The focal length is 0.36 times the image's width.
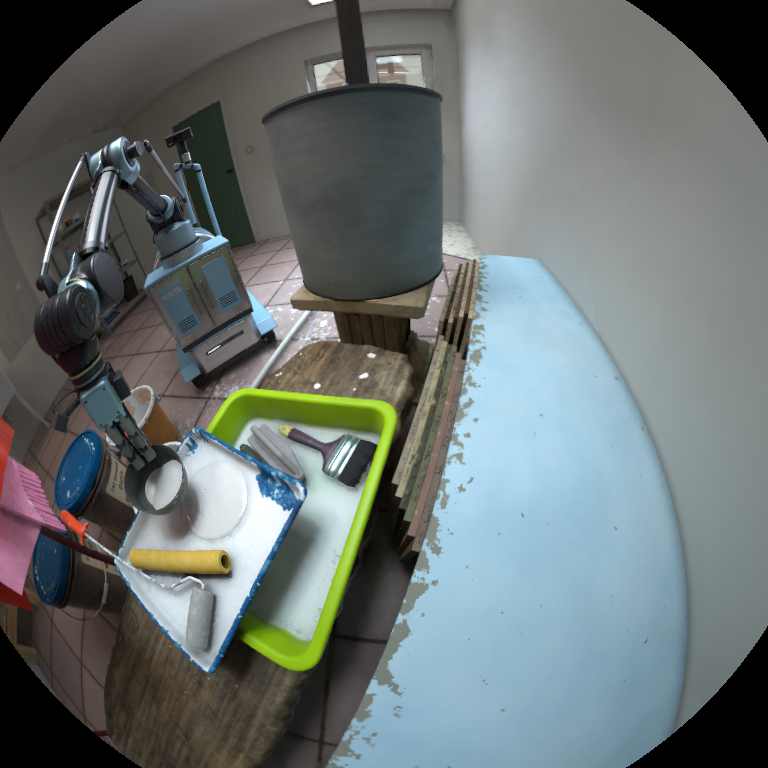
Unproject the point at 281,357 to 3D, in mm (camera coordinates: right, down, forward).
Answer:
(-498, -129, 1264)

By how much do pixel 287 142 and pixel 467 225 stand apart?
7.896 feet

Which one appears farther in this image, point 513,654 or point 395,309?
point 395,309

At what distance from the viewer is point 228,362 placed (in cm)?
119.4

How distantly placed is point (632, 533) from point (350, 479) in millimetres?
521

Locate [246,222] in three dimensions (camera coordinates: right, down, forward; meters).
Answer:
(-1.703, -2.001, 2.682)

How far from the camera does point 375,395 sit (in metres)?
0.611

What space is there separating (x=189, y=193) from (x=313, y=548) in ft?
13.376

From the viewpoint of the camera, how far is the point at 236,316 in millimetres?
1095

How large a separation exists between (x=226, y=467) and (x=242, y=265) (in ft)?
8.511

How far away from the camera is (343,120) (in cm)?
33.8

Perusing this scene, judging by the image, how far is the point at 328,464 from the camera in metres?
0.483

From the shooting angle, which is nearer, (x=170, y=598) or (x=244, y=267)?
(x=170, y=598)

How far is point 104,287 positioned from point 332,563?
55.4 centimetres

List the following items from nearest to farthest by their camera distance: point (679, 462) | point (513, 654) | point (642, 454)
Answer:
point (513, 654) → point (679, 462) → point (642, 454)

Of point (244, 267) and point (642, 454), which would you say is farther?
point (244, 267)

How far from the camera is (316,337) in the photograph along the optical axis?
133.9 centimetres

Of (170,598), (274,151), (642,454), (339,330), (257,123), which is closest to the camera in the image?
(170,598)

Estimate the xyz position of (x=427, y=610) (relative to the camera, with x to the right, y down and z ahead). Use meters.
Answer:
(0.058, 0.303, 0.275)

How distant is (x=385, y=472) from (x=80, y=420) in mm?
2365

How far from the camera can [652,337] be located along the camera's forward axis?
1.245 ft

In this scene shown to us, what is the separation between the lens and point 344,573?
0.304 meters

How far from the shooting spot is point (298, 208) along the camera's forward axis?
1.689ft
